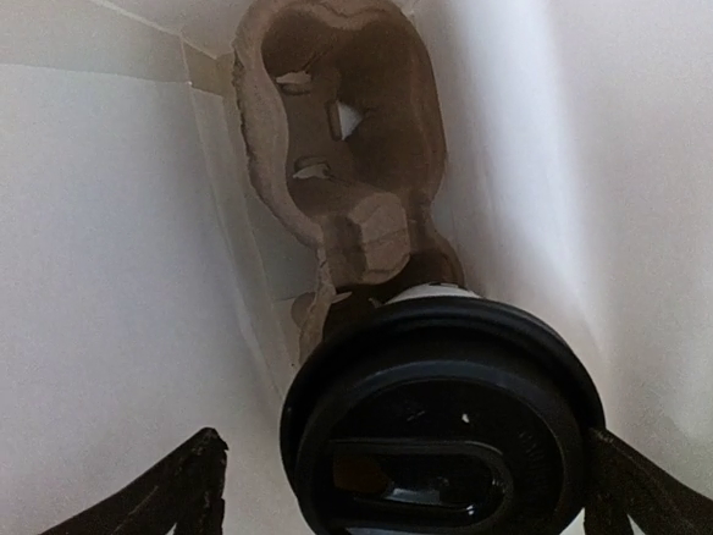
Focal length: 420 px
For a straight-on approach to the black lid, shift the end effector 0.8 centimeters right and 1.4 centimeters up.
